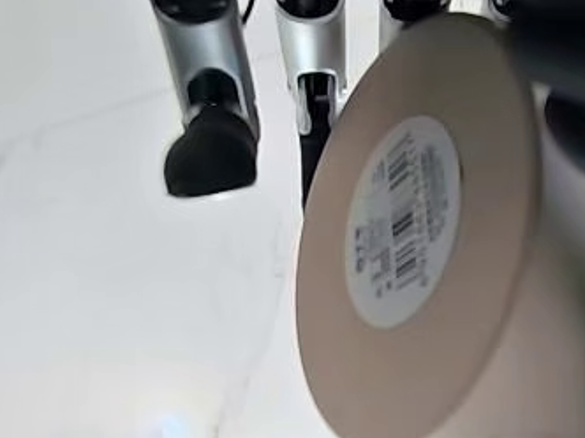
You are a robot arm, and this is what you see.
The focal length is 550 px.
Depth reading at the surface at x=533, y=204? Answer: around 0.069 metres
Checking: how far is the surface at x=259, y=291 from my camera right now? Answer: around 0.920 metres
Work out which of the surface at x=122, y=303 and the surface at x=520, y=94 is closer to the camera. Answer: the surface at x=520, y=94
Camera-to-surface at x=459, y=167 range? Answer: around 0.080 metres
The surface at x=520, y=94 to the surface at x=459, y=167, how far? Answer: around 0.014 metres
the surface at x=453, y=278 further than 0.13 metres from cam
Yes or no? Answer: no
How far off is the surface at x=414, y=262 from whoever took this picture? Answer: around 0.088 metres
Between the surface at x=414, y=262 and the surface at x=453, y=278, what's the distance? Answer: around 0.010 metres
